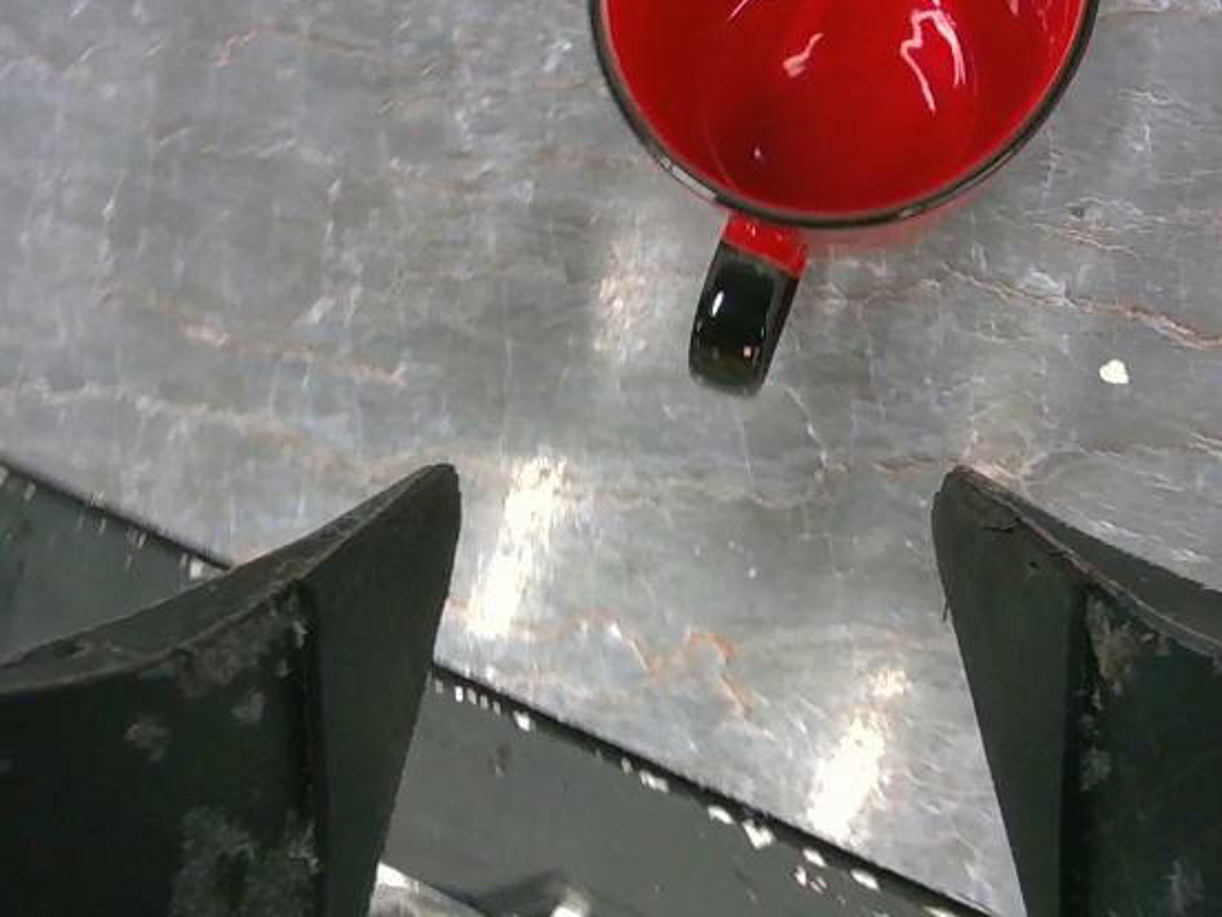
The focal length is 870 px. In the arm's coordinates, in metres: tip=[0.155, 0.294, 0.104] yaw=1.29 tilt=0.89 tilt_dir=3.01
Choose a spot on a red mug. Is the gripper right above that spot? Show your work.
Red mug: pixel (837, 36)
Going straight down, the gripper lands at: (754, 448)
Error right in the picture ≈ 0.025 m
Error up in the picture ≈ 0.109 m
Picture right, in the arm's axes = (cos(yaw), sin(yaw)) = (cos(1.29), sin(1.29)) = (0.277, 0.961)
Picture up, in the arm's axes = (-sin(yaw), cos(yaw)) = (-0.961, 0.277)
Move = error right × picture right + error up × picture up = 0.025 × (0.277, 0.961) + 0.109 × (-0.961, 0.277) = (-0.098, 0.054) m
New position = tip + move = (0.155, 0.294) + (-0.098, 0.054) = (0.057, 0.348) m
Length of the move = √((-0.098)² + 0.054²) = 0.112 m
Lined up (within 0.02 m)? 0.112 ≥ 0.02, so no
